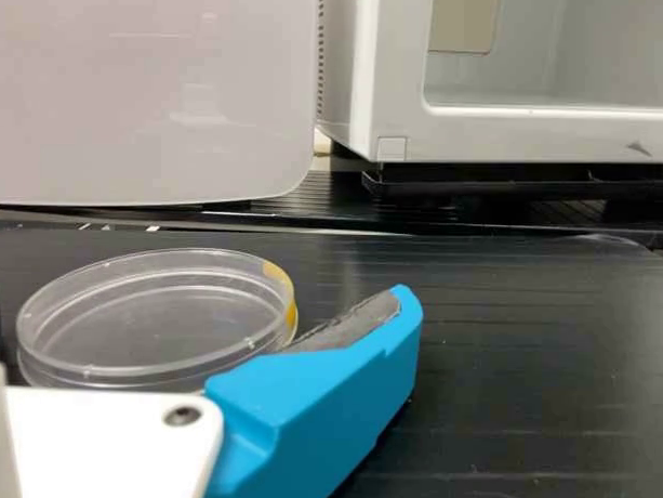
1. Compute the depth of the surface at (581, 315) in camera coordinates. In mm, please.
220 mm
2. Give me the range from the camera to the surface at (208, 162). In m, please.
0.354 m
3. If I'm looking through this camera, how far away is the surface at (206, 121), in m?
0.341 m
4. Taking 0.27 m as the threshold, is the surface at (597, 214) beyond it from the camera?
yes
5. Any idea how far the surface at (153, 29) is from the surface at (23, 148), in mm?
121 mm
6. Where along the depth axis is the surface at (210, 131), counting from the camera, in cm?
34.5 cm
